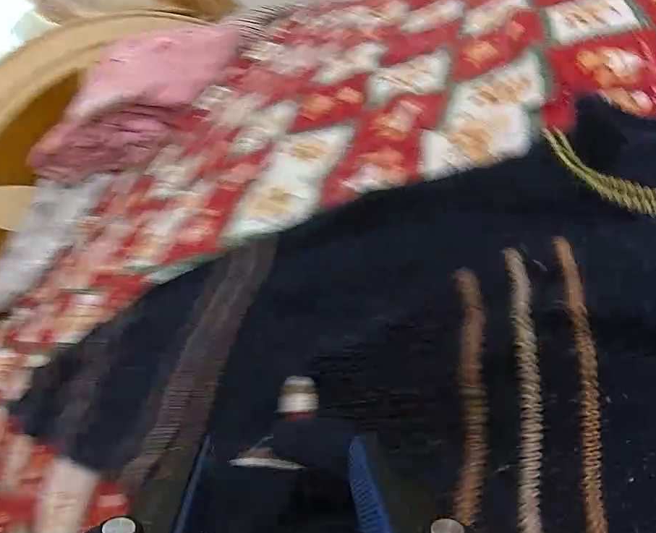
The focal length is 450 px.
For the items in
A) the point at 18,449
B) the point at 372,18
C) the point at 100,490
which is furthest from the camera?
the point at 372,18

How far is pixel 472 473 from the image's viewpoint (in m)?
0.117

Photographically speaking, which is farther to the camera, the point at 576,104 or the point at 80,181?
the point at 80,181

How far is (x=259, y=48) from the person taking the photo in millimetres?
1023

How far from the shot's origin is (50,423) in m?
0.326

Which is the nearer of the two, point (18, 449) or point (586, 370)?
point (586, 370)

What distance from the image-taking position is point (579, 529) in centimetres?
8.9

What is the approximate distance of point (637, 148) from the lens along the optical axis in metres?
0.151

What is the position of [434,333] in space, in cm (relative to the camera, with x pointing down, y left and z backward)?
(2.1, -3.5, -14.3)

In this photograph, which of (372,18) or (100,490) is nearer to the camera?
(100,490)

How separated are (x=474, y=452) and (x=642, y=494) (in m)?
0.054

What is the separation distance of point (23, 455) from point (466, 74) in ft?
1.779

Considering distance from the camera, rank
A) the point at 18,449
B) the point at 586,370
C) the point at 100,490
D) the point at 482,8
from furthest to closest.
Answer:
the point at 482,8 > the point at 18,449 > the point at 100,490 > the point at 586,370

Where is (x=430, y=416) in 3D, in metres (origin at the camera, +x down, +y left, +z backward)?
(0.046, -0.033, -0.133)

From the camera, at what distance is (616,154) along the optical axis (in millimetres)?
157

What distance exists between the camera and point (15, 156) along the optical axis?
0.995 meters

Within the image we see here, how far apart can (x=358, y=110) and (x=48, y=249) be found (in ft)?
2.519

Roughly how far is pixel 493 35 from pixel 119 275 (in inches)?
18.04

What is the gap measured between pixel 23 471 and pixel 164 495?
388 millimetres

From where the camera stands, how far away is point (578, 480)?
9.7 cm

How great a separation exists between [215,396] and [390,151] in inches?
8.15

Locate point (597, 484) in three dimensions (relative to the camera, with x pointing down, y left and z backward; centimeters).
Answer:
(5.4, -7.5, -9.3)

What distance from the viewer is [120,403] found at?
263 mm
